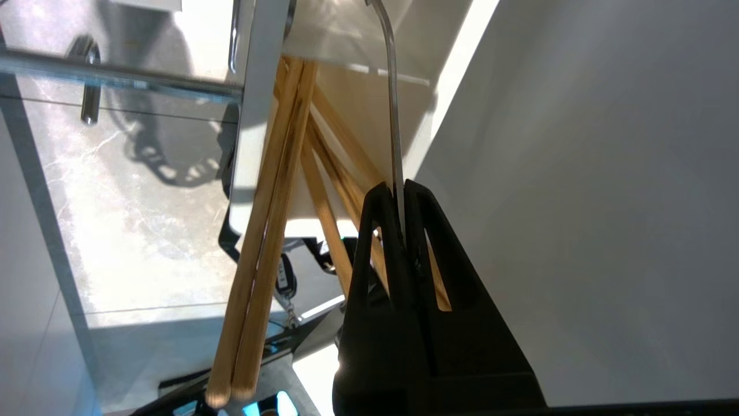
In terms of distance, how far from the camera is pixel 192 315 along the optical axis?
1024mm

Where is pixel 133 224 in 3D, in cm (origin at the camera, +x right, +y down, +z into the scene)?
(-50.2, 2.5, 79.5)

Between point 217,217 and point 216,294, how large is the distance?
265 mm

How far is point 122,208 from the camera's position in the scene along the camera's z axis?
76.4 cm

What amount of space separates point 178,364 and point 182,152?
75.6 centimetres

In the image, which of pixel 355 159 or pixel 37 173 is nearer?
pixel 355 159

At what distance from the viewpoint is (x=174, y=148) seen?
71.4cm

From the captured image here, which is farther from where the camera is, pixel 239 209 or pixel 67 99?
pixel 67 99

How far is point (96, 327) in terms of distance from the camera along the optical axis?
3.144ft

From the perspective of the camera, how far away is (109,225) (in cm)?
78.1

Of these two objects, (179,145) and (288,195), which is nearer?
(288,195)

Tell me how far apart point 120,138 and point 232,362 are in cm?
71.2

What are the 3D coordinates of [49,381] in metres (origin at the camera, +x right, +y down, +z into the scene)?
(-0.617, 0.327, 0.720)

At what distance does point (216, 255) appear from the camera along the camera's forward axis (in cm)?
91.1

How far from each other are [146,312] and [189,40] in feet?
2.336

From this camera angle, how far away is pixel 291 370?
0.402 m

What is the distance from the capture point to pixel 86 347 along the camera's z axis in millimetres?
975
